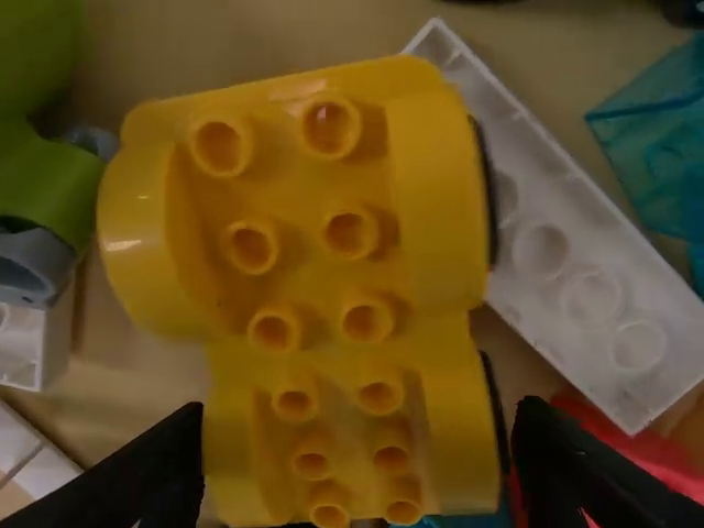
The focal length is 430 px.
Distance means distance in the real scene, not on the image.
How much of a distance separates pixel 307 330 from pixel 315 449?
2.5 cm

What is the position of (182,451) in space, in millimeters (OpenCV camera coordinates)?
(-31, 32, 74)

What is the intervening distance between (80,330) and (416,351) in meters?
0.088

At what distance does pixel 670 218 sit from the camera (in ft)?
0.307

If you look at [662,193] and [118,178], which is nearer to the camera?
[118,178]

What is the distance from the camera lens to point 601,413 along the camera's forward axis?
0.342 ft

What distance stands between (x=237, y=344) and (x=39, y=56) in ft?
0.195

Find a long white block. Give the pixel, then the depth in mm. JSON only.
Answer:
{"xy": [572, 253], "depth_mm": 93}

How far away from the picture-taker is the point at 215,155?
2.50 inches

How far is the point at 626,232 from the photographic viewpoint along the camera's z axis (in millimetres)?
92

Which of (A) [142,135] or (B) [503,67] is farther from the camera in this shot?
(B) [503,67]

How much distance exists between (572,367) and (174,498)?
86mm

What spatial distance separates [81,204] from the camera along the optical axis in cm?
7.5

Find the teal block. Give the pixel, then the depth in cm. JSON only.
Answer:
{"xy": [660, 143], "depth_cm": 8.7}

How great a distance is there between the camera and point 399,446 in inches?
3.13

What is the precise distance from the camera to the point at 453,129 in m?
0.058

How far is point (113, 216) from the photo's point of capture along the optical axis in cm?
6.3

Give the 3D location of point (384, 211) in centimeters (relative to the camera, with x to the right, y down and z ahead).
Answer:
(0.4, -0.9, 6.6)
